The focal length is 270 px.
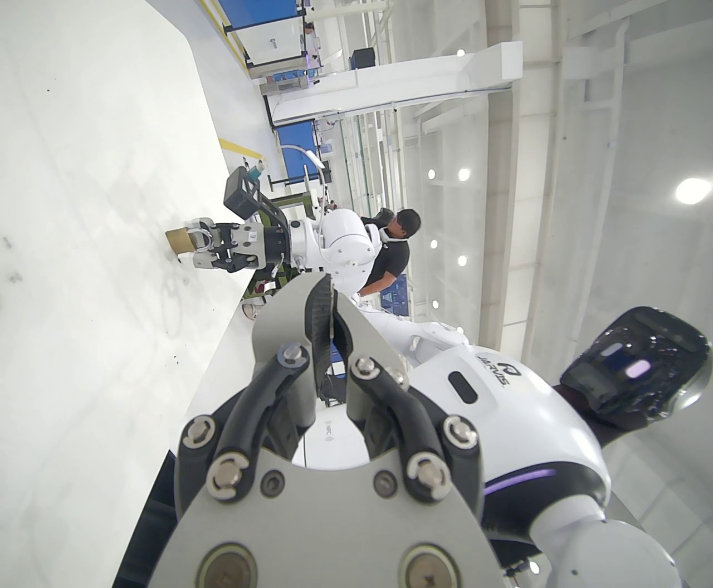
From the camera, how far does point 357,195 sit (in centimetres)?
578.6

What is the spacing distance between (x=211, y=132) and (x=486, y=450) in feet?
2.789

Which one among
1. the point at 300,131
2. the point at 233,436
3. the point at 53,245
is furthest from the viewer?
the point at 300,131

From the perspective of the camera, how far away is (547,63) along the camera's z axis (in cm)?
252.3

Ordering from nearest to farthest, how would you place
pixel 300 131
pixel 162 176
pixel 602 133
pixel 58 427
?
1. pixel 58 427
2. pixel 162 176
3. pixel 602 133
4. pixel 300 131

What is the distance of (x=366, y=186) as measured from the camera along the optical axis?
5.675m

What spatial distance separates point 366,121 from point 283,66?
1.845m

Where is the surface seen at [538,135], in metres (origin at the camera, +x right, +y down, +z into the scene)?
(2.254, -1.801, 2.816)

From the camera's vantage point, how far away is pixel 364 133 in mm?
5393

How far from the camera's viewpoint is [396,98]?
3746 millimetres

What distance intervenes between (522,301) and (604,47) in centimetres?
282.4

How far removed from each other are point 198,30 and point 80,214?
3453 millimetres

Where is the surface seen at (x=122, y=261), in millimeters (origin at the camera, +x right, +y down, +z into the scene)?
(-244, -40, 293)

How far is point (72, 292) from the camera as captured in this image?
0.222 meters

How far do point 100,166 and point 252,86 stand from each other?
5518 millimetres

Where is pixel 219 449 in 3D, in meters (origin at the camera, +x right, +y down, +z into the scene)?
(-0.029, 0.037, 0.063)

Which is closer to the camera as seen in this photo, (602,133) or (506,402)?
(506,402)

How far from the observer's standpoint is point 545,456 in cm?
31.4

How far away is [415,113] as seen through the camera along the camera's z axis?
484.6 centimetres

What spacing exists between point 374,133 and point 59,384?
623.8 cm

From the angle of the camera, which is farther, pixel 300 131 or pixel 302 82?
pixel 300 131

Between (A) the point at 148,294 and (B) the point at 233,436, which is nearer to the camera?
(B) the point at 233,436

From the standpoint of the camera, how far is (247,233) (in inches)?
15.38
